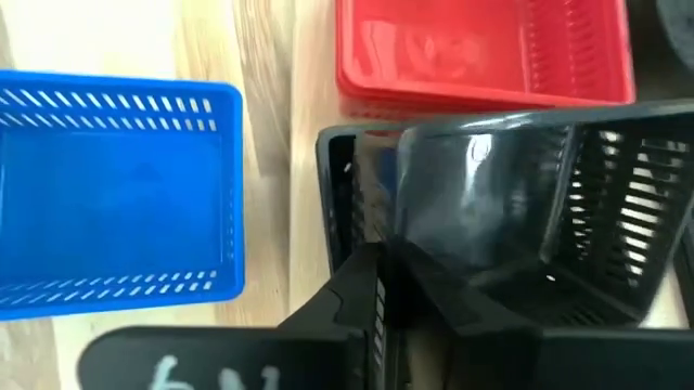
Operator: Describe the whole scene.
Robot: A gripper holds a tilted black plastic basket above a light wooden surface, with another black basket beneath it. A blue basket sits on the left, and red baskets are stacked at the top right.
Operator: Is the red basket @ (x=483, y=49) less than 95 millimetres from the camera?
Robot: no
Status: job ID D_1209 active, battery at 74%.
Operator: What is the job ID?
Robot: D_1209
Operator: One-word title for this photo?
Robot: Baskets
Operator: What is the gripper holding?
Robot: A black plastic basket
